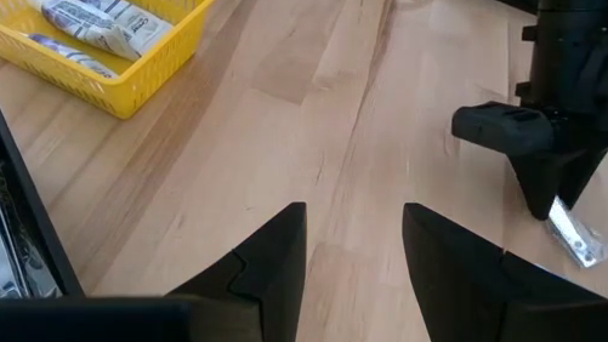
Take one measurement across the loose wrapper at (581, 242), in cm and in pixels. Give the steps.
Physical size ≈ 5.3 cm
Opposite edges: (549, 213), (602, 261)
Size in pixels = sqrt((602 - 549)^2 + (261 - 213)^2) = 72 px
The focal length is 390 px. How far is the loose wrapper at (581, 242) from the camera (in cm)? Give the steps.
Distance from the camera = focal length * physical size / size in pixels = 390 * 5.3 / 72 = 28.7 cm
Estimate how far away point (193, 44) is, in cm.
30.6
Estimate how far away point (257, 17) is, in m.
0.365
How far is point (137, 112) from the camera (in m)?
0.284
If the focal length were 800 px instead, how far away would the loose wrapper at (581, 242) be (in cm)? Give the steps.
Distance from the camera = focal length * physical size / size in pixels = 800 * 5.3 / 72 = 58.9 cm
